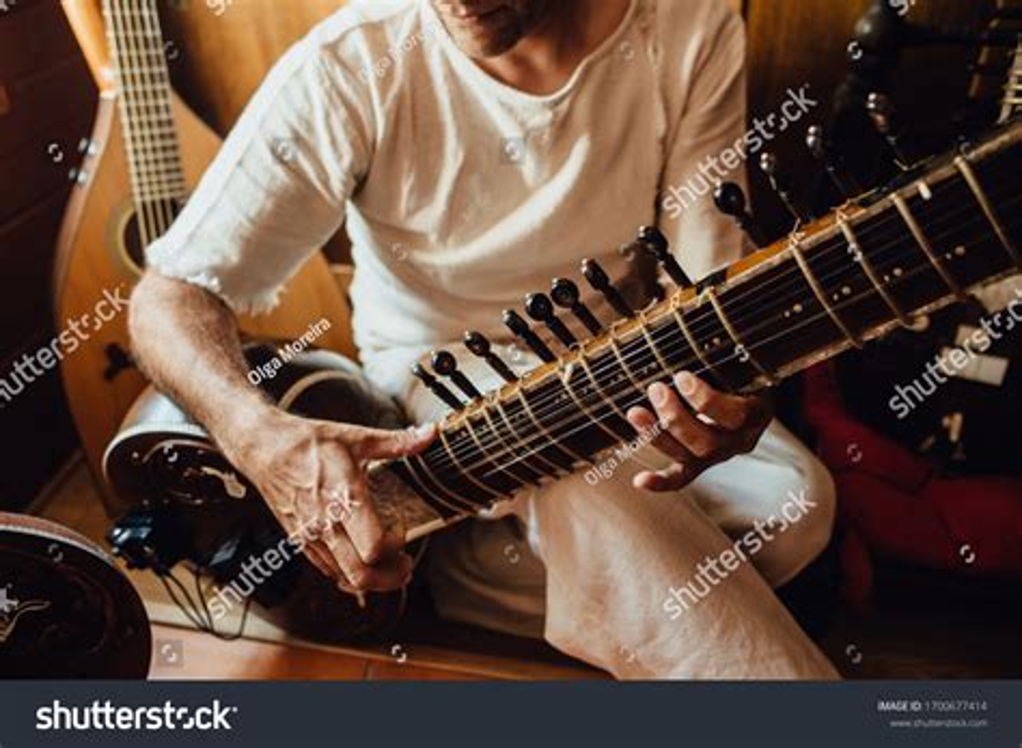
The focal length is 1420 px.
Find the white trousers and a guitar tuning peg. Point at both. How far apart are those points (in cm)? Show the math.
White trousers: at (650, 565), depth ≈ 163.1 cm
Guitar tuning peg: at (833, 162), depth ≈ 128.8 cm
Offset in the image plane ≈ 43.3 cm
Depth offset = 163.1 - 128.8 = 34.3 cm
Total distance = √(offset in the image plane² + depth offset²) = √(43.3² + 34.3²) = 55.2 cm
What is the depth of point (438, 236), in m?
1.800
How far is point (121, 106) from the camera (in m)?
2.091
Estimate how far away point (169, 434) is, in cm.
174.5
